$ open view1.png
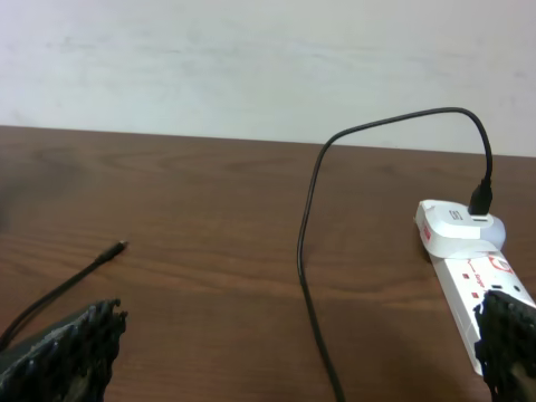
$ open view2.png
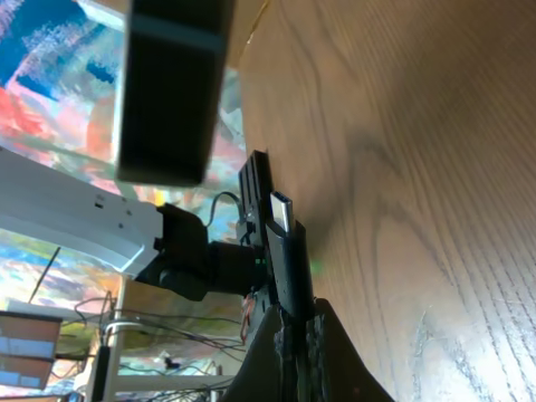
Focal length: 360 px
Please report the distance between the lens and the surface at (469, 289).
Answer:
approximately 9.4 inches
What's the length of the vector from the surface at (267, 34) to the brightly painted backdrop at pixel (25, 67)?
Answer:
approximately 22.0 inches
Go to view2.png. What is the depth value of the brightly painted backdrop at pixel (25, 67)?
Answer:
approximately 32.9 inches
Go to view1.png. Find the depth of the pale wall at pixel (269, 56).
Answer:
approximately 21.4 inches
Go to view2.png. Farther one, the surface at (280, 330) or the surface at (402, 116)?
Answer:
the surface at (402, 116)
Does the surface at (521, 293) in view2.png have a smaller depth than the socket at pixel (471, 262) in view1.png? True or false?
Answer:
true
